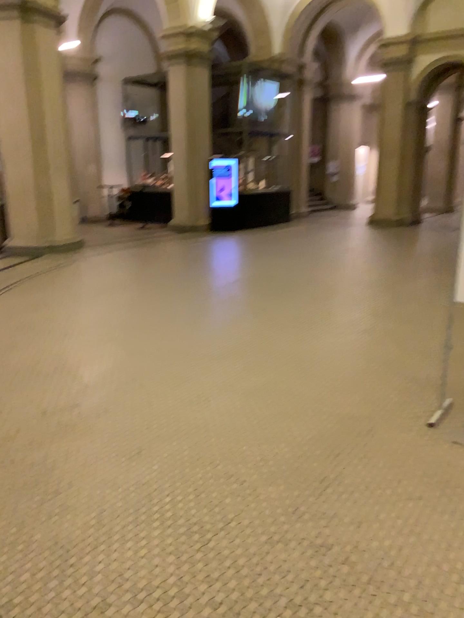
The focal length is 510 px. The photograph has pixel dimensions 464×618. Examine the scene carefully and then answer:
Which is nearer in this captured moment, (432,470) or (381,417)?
(432,470)

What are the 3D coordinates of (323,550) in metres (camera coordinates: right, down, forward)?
(0.37, 1.00, 2.06)

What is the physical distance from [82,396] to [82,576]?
63.7 inches

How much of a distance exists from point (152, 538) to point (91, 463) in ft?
2.23

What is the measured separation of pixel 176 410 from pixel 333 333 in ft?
6.37

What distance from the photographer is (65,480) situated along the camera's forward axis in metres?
2.53

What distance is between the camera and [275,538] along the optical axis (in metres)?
2.13

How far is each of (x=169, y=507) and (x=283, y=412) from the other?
1.10 meters

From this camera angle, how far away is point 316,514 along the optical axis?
7.46 feet

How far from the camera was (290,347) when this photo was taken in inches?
170

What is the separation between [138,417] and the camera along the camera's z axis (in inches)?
124

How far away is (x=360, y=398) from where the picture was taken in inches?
134

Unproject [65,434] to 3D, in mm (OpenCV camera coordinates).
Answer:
(-955, 763, 2953)

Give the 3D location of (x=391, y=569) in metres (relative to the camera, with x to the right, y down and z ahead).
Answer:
(0.62, 1.03, 1.97)

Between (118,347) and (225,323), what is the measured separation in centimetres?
110

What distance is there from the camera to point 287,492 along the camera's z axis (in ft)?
7.96

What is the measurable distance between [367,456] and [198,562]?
3.72 feet

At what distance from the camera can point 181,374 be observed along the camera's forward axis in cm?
380

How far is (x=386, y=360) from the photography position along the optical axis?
4.03 m
